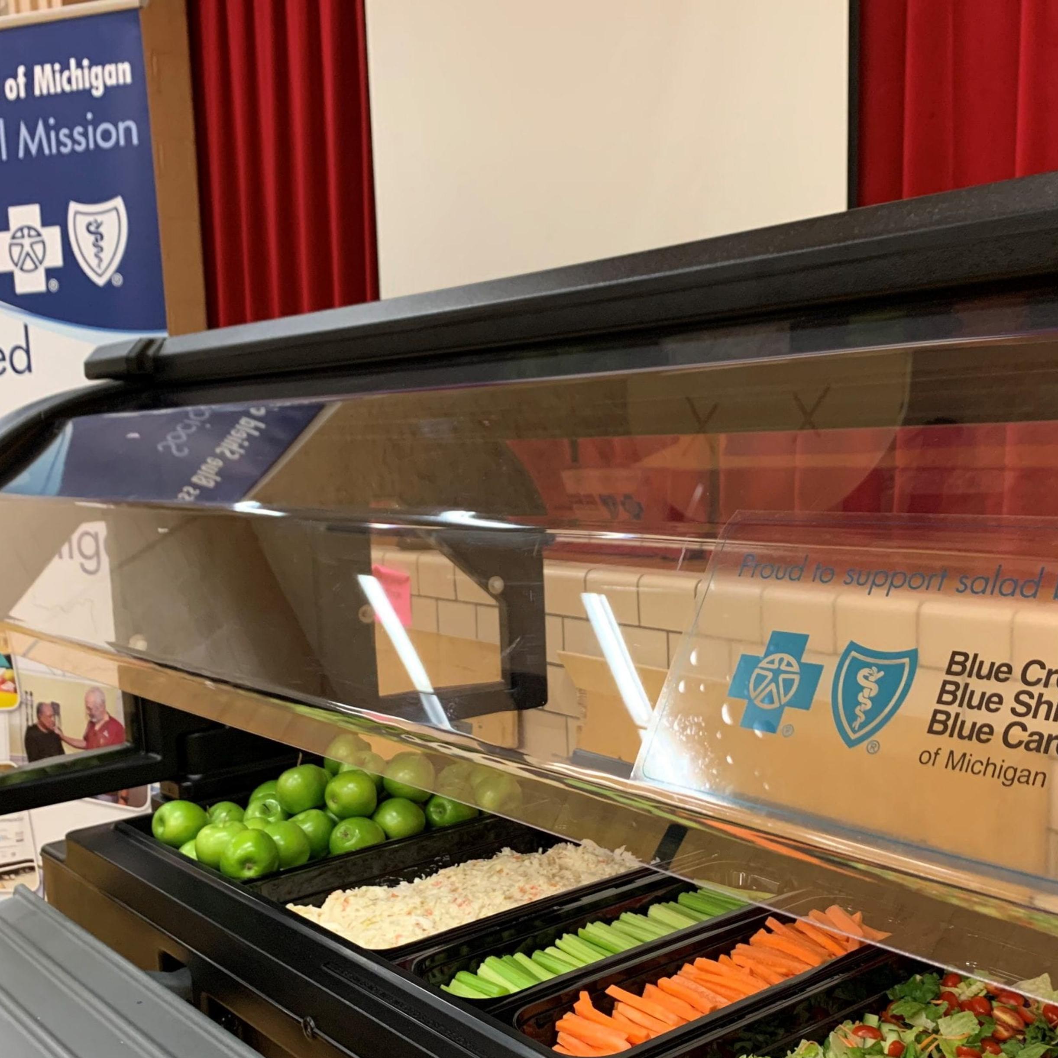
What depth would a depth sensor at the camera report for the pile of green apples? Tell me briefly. Somewhere near 6.6 feet.
